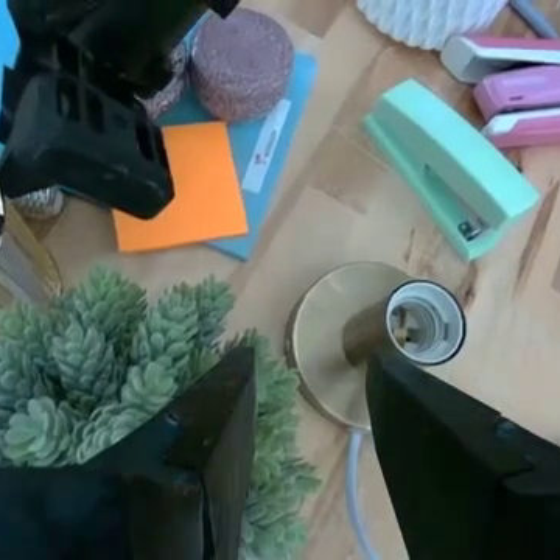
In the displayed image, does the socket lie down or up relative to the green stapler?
down
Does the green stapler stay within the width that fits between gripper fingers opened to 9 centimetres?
yes
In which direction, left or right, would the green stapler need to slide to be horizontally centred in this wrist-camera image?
left
